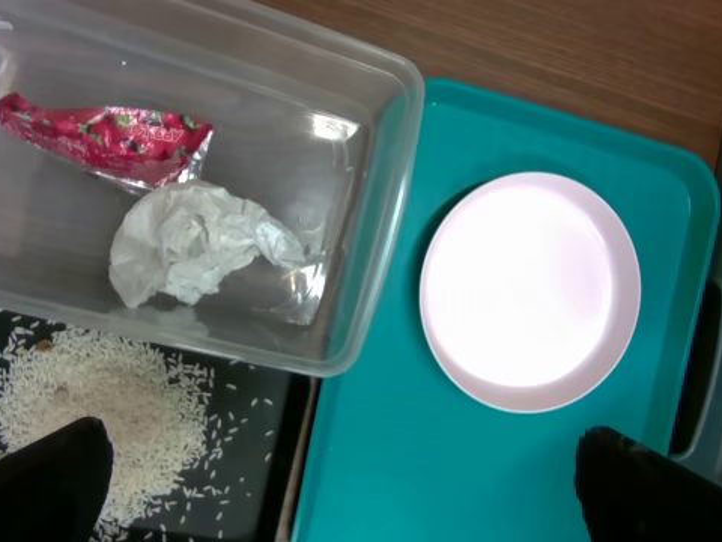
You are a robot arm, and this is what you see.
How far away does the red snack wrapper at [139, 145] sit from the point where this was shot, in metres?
The red snack wrapper at [139, 145] sits about 0.326 m away.

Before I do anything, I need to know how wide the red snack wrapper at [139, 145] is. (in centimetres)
4.2 cm or so.

